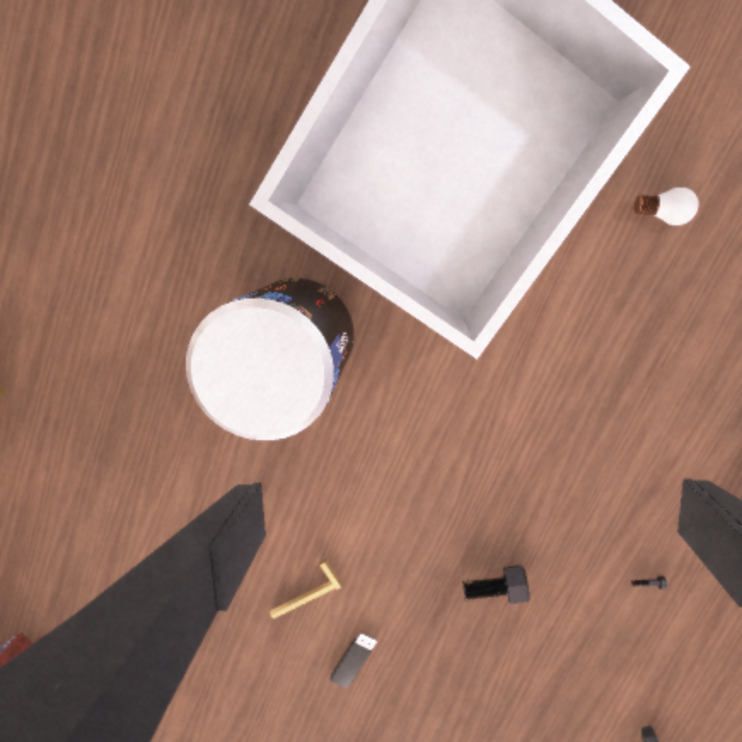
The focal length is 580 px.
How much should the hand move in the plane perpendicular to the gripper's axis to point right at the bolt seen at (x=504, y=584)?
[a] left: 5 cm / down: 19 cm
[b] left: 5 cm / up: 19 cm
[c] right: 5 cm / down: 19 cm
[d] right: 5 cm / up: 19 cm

c

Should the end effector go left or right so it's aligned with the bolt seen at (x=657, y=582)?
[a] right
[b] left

a

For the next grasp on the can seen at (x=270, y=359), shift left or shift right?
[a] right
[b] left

b

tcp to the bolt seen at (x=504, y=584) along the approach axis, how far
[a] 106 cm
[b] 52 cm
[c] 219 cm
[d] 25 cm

d

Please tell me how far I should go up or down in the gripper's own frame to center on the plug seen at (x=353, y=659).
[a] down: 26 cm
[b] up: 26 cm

a

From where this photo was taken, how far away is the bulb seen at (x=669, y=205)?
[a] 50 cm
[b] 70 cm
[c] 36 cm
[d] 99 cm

c

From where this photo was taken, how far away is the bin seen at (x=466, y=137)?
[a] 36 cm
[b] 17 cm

a

